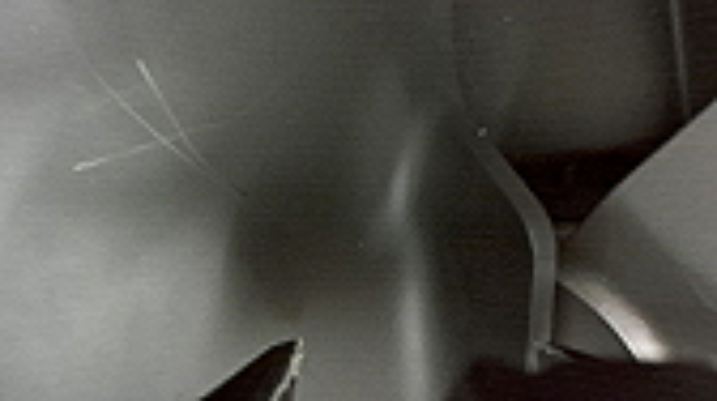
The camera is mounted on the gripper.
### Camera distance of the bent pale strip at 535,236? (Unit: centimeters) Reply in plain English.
The camera sees the bent pale strip at 535,236 at a depth of 12.8 cm.

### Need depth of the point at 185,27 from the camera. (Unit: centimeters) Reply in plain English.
Looking through the camera, the point at 185,27 is about 12.6 cm away.

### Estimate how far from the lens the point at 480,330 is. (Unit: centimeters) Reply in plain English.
The distance from the camera to the point at 480,330 comes out to 15.1 cm.

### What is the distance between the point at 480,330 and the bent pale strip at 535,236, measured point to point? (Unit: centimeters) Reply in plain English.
The real-world distance between the point at 480,330 and the bent pale strip at 535,236 is approximately 4.6 cm.

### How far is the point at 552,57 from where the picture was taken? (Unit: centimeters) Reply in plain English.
Measured from the camera, the point at 552,57 is 21.1 cm away.

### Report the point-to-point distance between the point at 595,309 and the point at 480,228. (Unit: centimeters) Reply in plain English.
The 3D distance between the point at 595,309 and the point at 480,228 comes to 4.6 cm.

